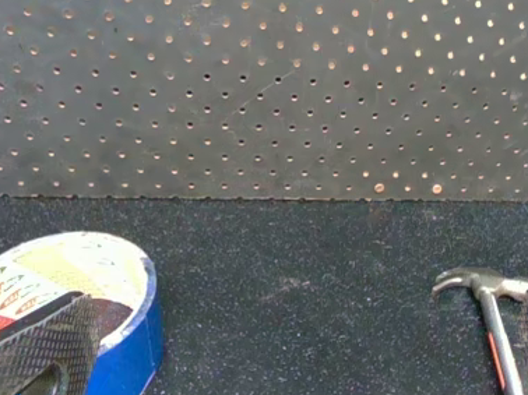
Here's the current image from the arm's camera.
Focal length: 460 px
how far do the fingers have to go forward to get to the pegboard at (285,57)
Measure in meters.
about 0.248 meters
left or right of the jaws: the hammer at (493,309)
right
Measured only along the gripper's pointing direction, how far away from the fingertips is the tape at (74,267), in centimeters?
about 12.1 centimeters
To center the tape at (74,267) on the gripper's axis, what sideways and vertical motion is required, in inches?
left: 5.3 inches, down: 4.0 inches
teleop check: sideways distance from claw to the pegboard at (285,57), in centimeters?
left: 2.2 centimeters
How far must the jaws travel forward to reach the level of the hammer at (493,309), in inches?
about 5.3 inches
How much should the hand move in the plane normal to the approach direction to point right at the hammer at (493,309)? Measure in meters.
right: 0.113 meters, down: 0.145 meters
